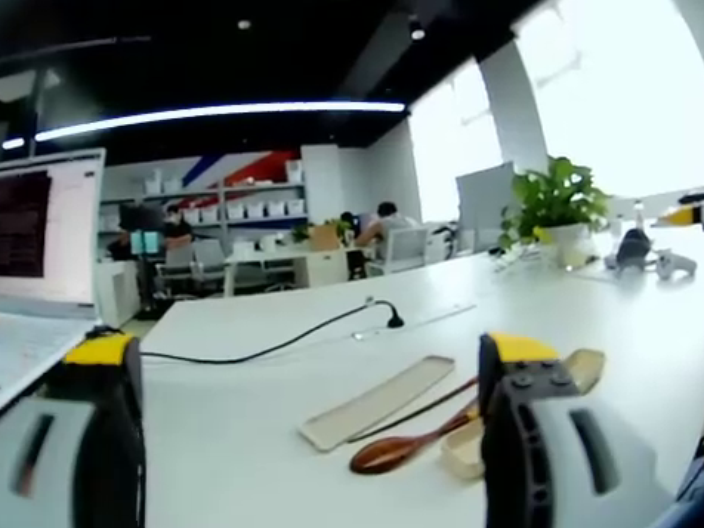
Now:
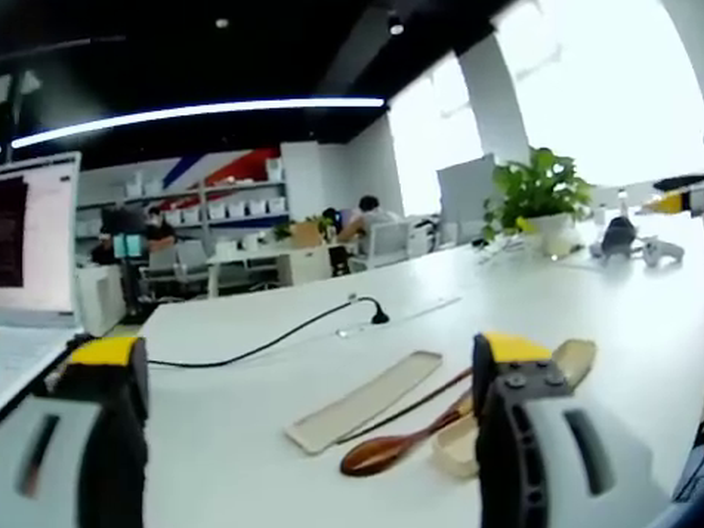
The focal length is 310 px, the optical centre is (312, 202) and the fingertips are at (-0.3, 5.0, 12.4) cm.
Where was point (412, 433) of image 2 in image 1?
[422, 435]
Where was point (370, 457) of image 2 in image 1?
[380, 456]
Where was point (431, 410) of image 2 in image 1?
[441, 413]
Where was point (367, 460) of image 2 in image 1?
[377, 459]
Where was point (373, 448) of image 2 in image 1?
[383, 448]
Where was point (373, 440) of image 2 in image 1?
[383, 439]
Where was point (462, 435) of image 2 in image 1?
[470, 439]
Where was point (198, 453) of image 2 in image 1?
[210, 446]
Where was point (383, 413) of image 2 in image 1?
[394, 414]
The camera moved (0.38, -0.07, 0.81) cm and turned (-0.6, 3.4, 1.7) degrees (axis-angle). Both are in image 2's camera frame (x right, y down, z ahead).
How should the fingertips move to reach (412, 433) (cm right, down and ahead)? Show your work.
Match in image 1: (422, 435)
Lens distortion: too large to triangulate
Estimated depth ≈ 22.0 cm
Right of the camera ≈ 9.5 cm
Down from the camera ≈ 21.8 cm
Offset = (right, down, depth) - fingertips = (9.5, 21.8, 22.0) - (-0.3, 5.0, 12.4) = (9.8, 16.8, 9.6) cm
Between the fingers? no
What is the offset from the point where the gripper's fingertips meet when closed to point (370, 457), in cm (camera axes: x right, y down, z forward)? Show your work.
Match in image 1: (380, 456)
Lens distortion: large, but it has little effect on this depth
With the camera's turn undone = (380, 456) rotated by (0.6, -3.4, -1.7) degrees = (368, 446)
Disparity in y = 446 - 457 = -11 px
Pixels from centre = 446 - 202 = 244 px
Depth = (focal length * move down - pixels from centre * move ahead) / disparity = (310 * (-0.07) - 244 * 0.81) / (-11) = (-21.7 - 197.64) / (-11) = -219.34 / (-11) = 19.9 cm
Right of the camera ≈ 5.1 cm
Down from the camera ≈ 22.4 cm
Offset = (right, down, depth) - fingertips = (5.1, 22.4, 19.9) - (-0.3, 5.0, 12.4) = (5.4, 17.4, 7.5) cm
Between the fingers? no
